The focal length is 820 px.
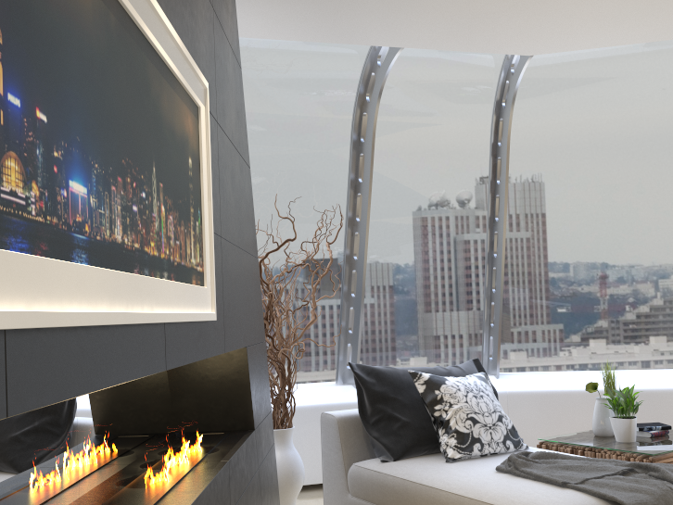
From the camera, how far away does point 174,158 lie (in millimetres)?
2294

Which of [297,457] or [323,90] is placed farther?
[323,90]

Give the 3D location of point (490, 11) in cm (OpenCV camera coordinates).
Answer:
(84, -131, 453)

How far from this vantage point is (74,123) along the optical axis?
1464 millimetres

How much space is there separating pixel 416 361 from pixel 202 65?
14.4ft

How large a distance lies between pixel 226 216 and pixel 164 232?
1.13 metres

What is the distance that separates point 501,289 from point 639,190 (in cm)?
131

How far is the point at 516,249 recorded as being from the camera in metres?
6.74

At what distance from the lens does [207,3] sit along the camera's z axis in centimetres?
302

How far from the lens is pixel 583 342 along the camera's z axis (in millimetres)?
6783

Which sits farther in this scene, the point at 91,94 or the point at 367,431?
the point at 367,431

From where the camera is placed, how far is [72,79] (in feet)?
4.81

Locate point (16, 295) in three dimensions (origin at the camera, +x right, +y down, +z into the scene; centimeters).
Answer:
(-45, 6, 115)

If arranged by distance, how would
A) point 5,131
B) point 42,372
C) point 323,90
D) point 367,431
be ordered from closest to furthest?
point 5,131, point 42,372, point 367,431, point 323,90

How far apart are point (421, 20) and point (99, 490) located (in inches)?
124

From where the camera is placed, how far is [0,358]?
3.68 feet

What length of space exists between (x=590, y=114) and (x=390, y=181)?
1.62 m

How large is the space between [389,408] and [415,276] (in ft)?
6.61

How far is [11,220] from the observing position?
1169 millimetres

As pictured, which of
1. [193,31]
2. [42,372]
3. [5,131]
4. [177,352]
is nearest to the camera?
[5,131]

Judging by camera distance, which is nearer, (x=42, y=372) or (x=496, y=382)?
(x=42, y=372)

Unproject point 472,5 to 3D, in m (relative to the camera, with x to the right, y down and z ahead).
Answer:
(0.72, -1.31, 4.42)

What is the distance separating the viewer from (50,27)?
1369 mm
